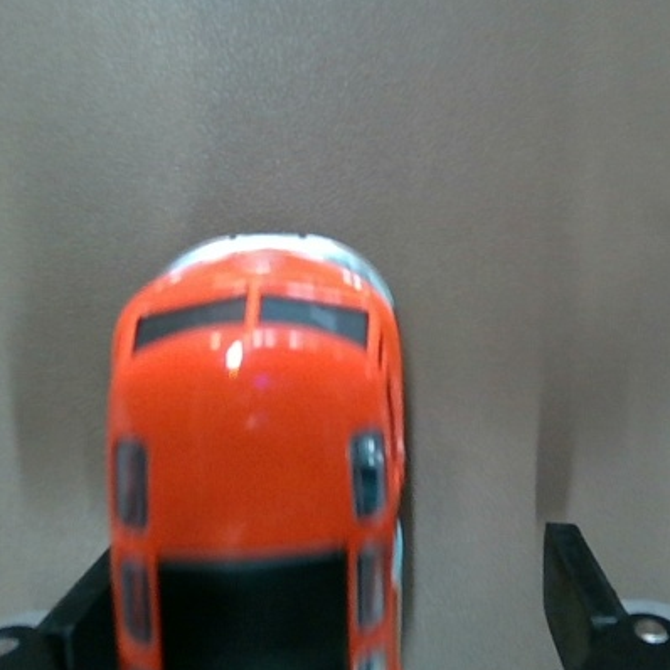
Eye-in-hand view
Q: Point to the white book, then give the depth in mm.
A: I can't find the white book in this picture.
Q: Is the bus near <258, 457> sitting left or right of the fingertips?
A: Left
